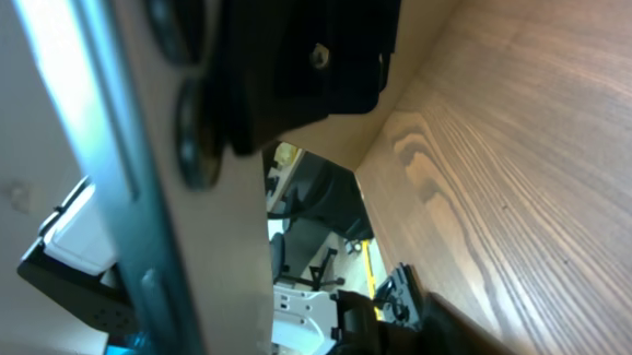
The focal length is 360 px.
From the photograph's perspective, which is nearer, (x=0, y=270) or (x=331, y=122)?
(x=331, y=122)

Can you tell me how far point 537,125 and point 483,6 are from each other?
0.324 meters

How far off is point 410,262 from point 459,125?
0.248m

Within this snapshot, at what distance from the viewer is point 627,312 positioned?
0.294m

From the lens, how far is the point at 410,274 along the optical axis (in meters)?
0.572

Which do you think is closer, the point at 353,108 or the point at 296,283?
the point at 353,108

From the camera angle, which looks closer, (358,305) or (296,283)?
(358,305)

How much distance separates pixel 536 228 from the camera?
399mm

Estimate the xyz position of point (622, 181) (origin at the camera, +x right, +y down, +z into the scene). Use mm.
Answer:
(294, 4, 331)

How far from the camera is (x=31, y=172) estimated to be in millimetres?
2689

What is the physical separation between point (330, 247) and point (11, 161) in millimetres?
2449

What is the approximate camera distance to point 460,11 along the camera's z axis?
722mm

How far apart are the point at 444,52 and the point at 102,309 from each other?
72.0 cm

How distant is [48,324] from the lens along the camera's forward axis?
3.202 meters

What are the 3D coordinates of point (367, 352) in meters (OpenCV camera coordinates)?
(0.060, 0.203, 0.407)

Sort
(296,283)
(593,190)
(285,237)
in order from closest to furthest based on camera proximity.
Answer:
(593,190), (285,237), (296,283)

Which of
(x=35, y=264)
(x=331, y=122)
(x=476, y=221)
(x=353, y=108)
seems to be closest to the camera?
(x=353, y=108)

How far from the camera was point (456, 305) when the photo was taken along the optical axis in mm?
471

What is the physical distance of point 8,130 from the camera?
8.336 ft

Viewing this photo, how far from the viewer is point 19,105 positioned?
247.9 centimetres

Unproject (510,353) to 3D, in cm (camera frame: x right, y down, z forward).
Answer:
(21.1, 19.1, 37.8)

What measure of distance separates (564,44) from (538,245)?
266 millimetres

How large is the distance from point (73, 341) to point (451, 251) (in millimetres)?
3969
